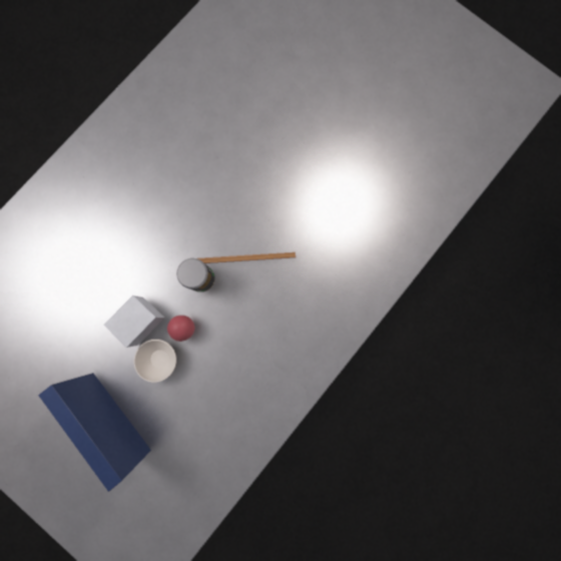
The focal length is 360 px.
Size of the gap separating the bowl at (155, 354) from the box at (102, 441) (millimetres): 102 millimeters
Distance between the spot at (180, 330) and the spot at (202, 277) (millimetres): 144 millimeters
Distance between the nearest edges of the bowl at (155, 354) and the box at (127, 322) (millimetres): 15 millimeters
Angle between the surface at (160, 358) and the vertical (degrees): 90°
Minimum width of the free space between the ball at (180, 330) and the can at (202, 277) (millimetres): 66 millimeters
